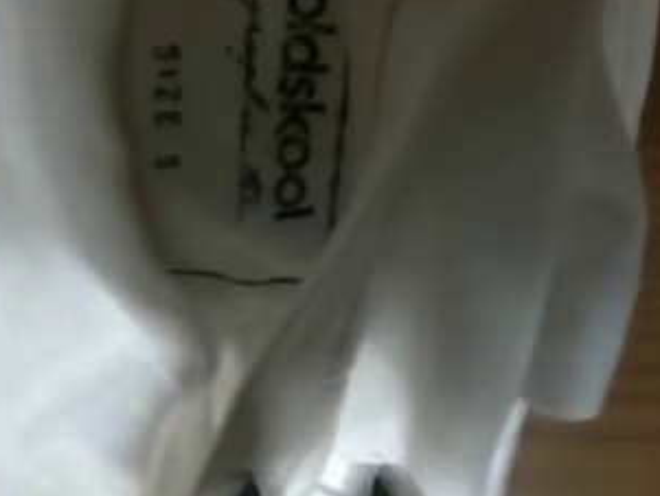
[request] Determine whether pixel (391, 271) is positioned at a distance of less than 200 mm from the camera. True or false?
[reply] True.
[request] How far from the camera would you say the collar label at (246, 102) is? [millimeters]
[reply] ~96 mm.
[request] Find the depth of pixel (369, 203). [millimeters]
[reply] ~100 mm.
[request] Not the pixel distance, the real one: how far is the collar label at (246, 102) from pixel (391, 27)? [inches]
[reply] ~0.9 in.
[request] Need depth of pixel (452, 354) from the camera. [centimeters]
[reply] ~10.6 cm.
